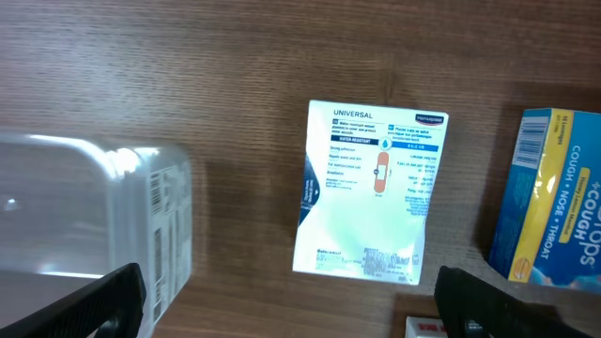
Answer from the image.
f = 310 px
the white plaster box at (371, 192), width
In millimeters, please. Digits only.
74
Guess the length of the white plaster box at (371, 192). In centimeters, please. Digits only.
11
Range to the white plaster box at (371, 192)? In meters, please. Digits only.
0.18
